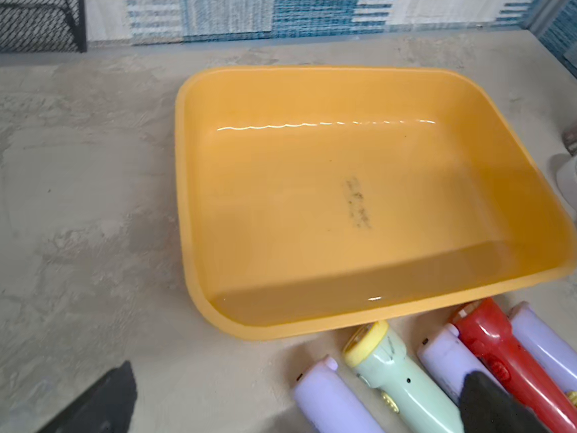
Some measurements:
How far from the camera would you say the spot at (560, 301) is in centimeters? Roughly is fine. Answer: 35 centimeters
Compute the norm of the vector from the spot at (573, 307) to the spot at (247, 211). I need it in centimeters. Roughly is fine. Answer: 35 centimeters
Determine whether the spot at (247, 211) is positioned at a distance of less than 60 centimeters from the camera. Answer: yes
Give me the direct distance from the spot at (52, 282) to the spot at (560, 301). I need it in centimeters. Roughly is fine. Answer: 48 centimeters
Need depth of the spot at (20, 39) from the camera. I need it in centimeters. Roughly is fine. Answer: 40 centimeters
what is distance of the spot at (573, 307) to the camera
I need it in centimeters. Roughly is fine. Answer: 35 centimeters
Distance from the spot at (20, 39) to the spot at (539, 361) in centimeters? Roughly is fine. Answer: 63 centimeters
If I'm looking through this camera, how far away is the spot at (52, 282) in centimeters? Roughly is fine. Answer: 28 centimeters
